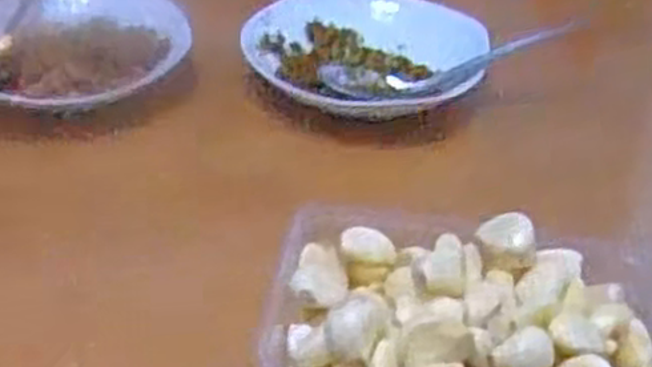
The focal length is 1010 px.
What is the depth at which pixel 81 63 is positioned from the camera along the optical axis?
0.620 m

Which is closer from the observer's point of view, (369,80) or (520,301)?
(520,301)

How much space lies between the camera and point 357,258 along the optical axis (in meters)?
0.435

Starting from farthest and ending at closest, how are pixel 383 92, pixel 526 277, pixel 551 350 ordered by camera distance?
pixel 383 92
pixel 526 277
pixel 551 350

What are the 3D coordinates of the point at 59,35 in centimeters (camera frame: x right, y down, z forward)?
(-16.8, -9.3, 63.4)

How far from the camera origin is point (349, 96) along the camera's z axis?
2.055 feet

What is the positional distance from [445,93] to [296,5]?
12.6 centimetres

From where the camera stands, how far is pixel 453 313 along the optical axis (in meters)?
0.403

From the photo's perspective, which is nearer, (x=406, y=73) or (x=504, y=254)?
(x=504, y=254)

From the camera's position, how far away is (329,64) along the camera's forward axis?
0.635 metres

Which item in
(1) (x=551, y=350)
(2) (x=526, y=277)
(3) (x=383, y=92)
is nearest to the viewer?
(1) (x=551, y=350)

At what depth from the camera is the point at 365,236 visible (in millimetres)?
437

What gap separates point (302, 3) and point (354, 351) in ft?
1.151

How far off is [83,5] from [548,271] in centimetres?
37.0

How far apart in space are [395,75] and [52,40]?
0.217 m

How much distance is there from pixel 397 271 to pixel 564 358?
79mm

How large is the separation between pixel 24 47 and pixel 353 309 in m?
0.336

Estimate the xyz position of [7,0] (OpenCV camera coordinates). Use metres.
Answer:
(-0.211, -0.121, 0.666)

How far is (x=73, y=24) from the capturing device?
2.097ft

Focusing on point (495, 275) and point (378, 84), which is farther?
point (378, 84)

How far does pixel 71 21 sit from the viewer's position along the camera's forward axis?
0.640 m

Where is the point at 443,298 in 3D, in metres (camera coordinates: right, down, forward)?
(0.047, 0.046, 0.406)

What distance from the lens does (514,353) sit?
0.374 m
